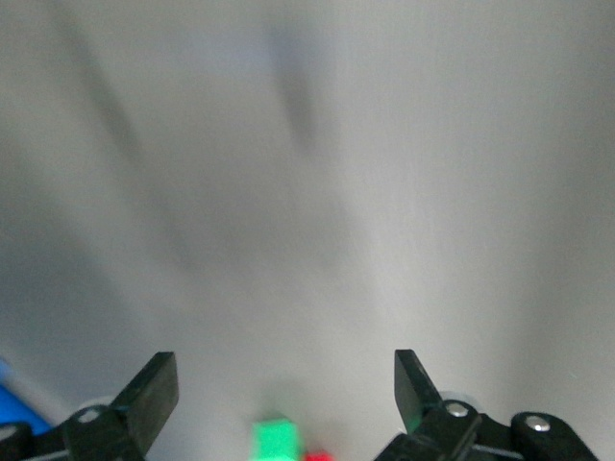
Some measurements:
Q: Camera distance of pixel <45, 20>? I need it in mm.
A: 169 millimetres
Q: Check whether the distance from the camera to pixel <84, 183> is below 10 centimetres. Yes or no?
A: no
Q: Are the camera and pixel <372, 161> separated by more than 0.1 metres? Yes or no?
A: yes
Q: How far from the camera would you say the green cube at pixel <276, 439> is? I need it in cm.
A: 33.7 centimetres
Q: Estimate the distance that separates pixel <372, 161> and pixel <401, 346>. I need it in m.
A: 0.160 metres
